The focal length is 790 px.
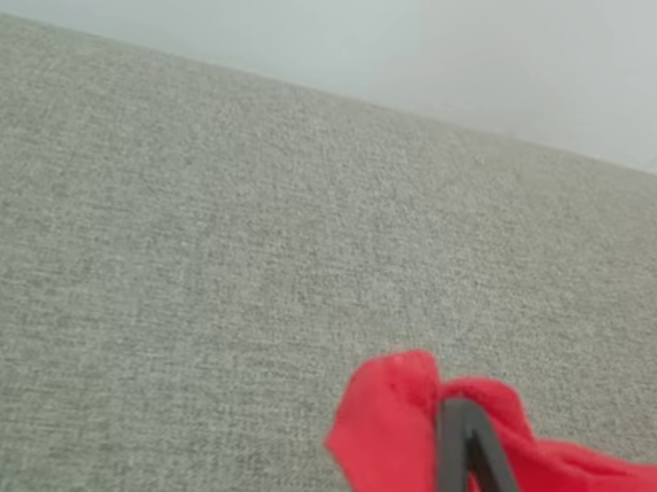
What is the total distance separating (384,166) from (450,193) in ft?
0.078

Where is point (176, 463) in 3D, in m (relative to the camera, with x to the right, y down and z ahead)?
(-0.029, 0.041, 0.147)

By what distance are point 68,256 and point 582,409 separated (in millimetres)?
125

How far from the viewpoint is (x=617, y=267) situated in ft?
0.815

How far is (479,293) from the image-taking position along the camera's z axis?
214 mm

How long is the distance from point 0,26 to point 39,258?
139 mm

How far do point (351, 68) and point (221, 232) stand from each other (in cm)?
27.7

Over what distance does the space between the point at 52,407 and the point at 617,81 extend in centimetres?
41.6

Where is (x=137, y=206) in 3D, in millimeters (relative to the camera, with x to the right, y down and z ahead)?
(-48, -9, 209)

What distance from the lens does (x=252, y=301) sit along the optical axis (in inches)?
7.39

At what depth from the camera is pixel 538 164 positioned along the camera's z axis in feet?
1.018

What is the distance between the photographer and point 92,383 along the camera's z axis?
158 mm

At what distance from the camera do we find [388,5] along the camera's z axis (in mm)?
445

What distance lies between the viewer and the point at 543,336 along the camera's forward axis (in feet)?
0.670

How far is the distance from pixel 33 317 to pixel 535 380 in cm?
11.5

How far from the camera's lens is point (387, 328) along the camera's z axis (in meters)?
0.191

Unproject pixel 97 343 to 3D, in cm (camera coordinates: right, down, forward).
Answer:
(-4.8, 2.1, 16.7)

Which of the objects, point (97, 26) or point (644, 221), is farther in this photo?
point (97, 26)

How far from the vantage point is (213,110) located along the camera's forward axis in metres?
0.271
